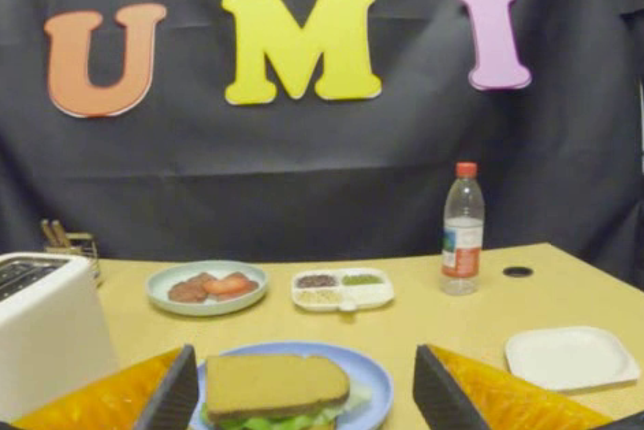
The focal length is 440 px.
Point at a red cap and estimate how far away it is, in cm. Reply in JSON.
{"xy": [468, 171], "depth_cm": 64.6}
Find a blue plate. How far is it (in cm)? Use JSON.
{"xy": [369, 404], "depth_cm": 33.9}
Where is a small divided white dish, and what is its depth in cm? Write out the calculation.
Position in the image: (342, 288)
Edges: (290, 294), (392, 287)
Size in pixels = √((392 − 290)² + (294 − 287)²) = 102 px
True size ≈ 16.3 cm
Depth = focal length × true size ÷ size in pixels = 440 × 16.3 ÷ 102 = 70.3 cm
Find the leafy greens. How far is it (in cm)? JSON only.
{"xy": [268, 426], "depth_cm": 29.4}
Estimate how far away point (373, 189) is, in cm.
100.2
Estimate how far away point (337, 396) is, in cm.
32.0
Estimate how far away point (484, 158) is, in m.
1.022
